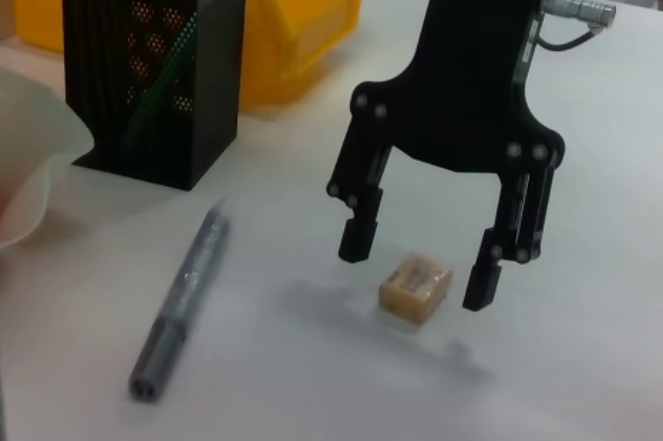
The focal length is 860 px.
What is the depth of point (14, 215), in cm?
34.6
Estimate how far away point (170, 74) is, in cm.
42.9
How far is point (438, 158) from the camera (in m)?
0.334
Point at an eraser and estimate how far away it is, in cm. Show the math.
Position in the image: (414, 286)
Opposite edges: (390, 275), (442, 301)
Size in pixels = sqrt((442 - 390)^2 + (301 - 275)^2) = 58 px
Physical size ≈ 2.6 cm
Distance from the camera = focal length * physical size / size in pixels = 860 * 2.6 / 58 = 38.6 cm
